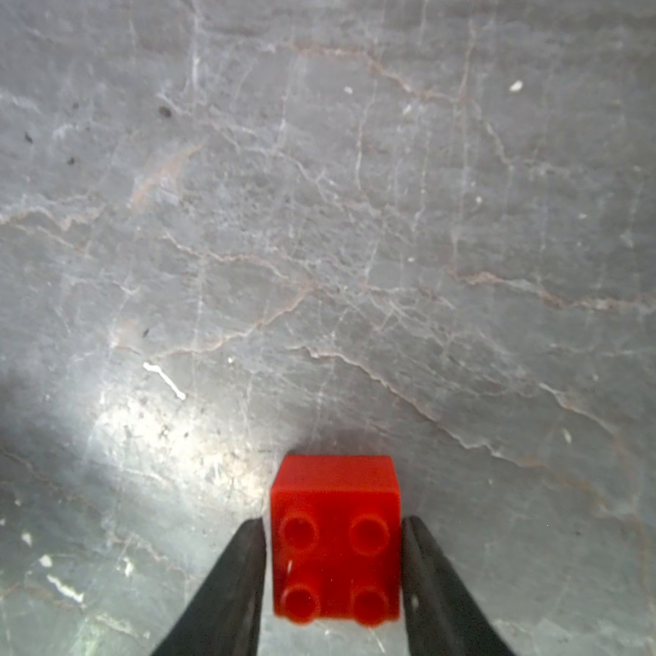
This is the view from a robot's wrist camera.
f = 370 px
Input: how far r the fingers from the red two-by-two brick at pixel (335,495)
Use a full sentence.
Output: The gap between the jaw tips and the red two-by-two brick at pixel (335,495) is about 1.6 centimeters.
